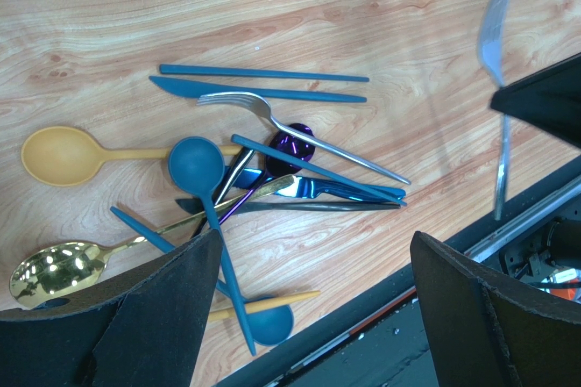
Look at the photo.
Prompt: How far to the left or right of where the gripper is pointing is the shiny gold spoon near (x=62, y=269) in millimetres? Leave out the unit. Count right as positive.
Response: -167

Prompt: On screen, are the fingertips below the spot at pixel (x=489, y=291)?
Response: no

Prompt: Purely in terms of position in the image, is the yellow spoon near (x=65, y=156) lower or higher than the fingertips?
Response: higher

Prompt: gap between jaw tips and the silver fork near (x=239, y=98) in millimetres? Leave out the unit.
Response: 175

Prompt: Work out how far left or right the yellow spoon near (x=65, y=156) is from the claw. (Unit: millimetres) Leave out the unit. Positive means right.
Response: -173

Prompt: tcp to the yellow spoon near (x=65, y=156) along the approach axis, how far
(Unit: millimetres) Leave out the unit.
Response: 90

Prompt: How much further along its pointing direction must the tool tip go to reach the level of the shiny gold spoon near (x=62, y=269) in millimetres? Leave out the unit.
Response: 26

